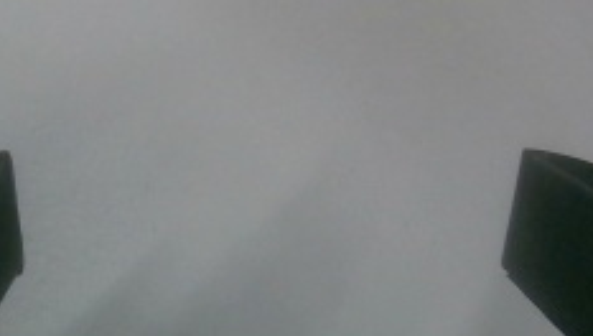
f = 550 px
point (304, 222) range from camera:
0.148 m
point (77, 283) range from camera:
0.124 m
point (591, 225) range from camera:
0.083 m
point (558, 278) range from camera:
0.089 m
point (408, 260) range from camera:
0.149 m
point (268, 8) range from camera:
0.196 m
